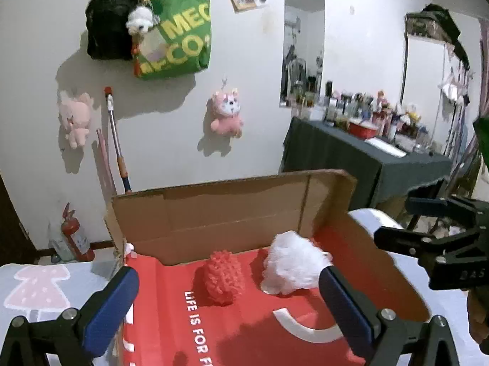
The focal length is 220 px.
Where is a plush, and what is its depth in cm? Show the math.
Pixel: (226, 122)
Opposite edges: (213, 112), (239, 113)
Span in the image = √((239 − 213)² + (113 − 112)²) = 26 px
Actual span ≈ 12.7 cm
Depth = focal length × actual span / span in the image = 220 × 12.7 / 26 = 107.5 cm
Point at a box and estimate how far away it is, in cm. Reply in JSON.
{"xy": [177, 225], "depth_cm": 29.7}
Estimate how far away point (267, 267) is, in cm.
29.3
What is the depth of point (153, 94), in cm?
92.1
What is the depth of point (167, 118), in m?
1.014
